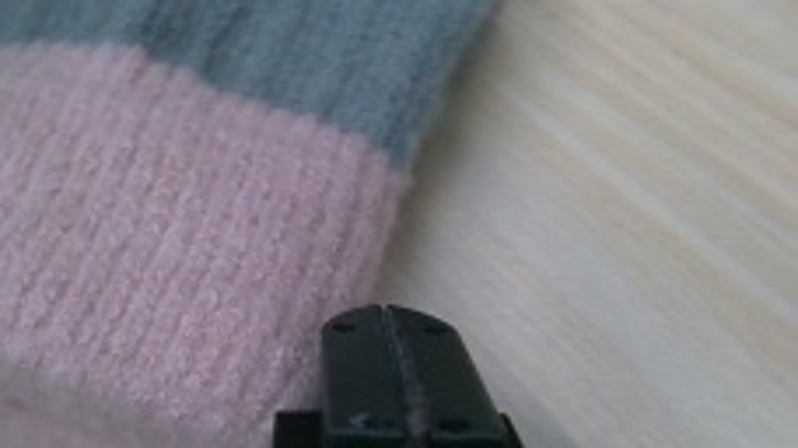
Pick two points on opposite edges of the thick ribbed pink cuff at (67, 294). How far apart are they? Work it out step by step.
Actual size ≈ 7.2 cm
Endpoints: (8, 447), (157, 65)
Apparent size = sqrt((157 - 8)^2 + (447 - 65)^2) = 410 px
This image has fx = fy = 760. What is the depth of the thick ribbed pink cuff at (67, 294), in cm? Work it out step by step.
Distance from the camera = focal length * actual size / apparent size = 760 * 7.2 / 410 = 13.3 cm
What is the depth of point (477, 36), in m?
0.15
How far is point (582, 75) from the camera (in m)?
0.15
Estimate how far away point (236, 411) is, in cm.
9.9
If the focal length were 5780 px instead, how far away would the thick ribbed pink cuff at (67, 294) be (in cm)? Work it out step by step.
Distance from the camera = focal length * actual size / apparent size = 5780 * 7.2 / 410 = 101.5 cm
